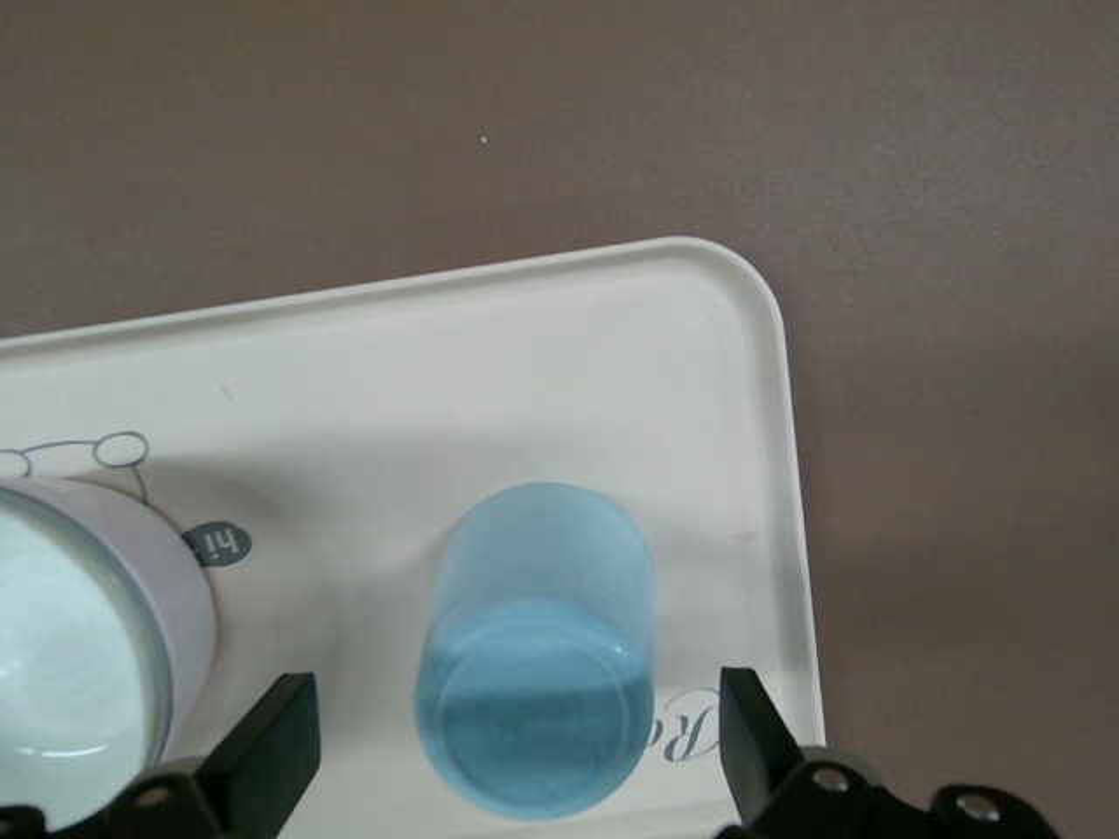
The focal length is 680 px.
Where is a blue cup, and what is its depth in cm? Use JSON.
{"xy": [532, 656], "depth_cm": 14.6}
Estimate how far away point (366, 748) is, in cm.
24.2
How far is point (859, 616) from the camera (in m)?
0.239
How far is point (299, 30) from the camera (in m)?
0.212
